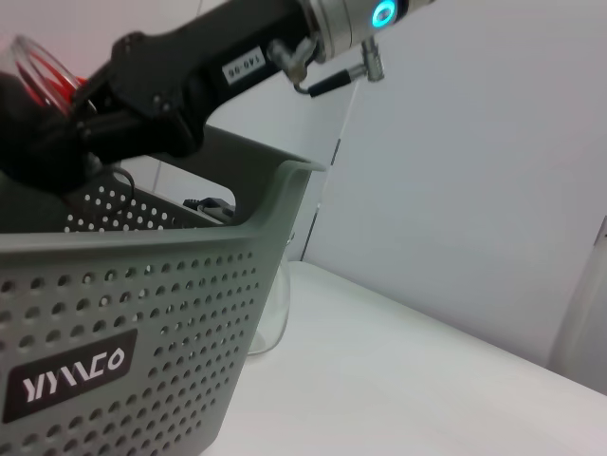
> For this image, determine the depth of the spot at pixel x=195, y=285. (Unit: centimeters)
26.5 cm
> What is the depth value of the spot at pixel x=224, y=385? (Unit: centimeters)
33.8 cm
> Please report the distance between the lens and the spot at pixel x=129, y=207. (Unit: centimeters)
43.5 cm
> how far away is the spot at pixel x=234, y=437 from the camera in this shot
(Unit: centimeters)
38.8 cm
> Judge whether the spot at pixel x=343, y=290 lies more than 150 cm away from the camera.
no
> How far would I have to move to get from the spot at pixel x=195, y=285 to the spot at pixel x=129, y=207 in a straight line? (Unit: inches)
7.6 in
